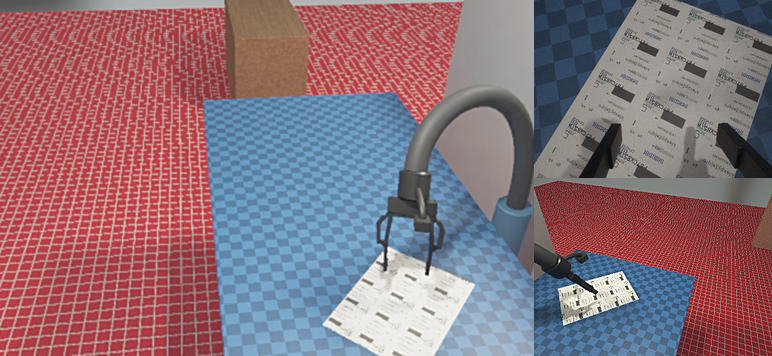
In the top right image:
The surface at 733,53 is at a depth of 19.5cm.
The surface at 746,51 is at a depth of 19.4cm.
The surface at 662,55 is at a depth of 19.7cm.
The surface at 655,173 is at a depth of 16.5cm.
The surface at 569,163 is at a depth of 17.0cm.
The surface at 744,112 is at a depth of 17.7cm.
